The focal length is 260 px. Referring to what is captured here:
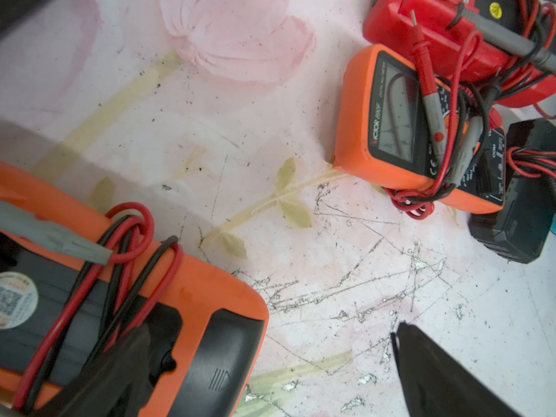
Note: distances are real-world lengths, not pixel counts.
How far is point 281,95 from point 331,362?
0.188m

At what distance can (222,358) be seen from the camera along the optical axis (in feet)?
0.409

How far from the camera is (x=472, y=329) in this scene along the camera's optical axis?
0.256 m

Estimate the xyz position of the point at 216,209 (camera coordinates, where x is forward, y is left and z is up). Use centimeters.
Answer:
(17.2, 4.1, 0.0)

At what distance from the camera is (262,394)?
0.181 metres

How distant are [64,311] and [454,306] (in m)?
0.289

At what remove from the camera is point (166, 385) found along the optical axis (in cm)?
11.6

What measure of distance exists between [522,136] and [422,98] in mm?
145

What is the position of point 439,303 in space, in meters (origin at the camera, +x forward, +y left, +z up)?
(0.241, -0.144, -0.079)

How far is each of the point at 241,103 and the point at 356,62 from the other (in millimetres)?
82

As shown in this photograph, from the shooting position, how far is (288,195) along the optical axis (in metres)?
0.190

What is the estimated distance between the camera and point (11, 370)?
103mm

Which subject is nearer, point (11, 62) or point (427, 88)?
point (11, 62)

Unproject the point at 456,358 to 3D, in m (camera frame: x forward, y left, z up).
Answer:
(0.247, -0.162, -0.127)

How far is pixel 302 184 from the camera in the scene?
0.638 feet

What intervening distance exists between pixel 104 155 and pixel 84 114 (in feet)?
0.079

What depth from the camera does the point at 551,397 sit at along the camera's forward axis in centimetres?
29.7

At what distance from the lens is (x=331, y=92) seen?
0.673 feet

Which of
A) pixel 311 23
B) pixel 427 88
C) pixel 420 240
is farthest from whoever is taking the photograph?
pixel 420 240

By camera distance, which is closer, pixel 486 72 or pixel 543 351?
pixel 486 72

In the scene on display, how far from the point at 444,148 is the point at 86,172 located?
222 mm

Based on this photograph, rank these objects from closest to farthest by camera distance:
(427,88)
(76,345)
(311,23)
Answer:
(76,345), (427,88), (311,23)

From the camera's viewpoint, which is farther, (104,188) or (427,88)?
(427,88)
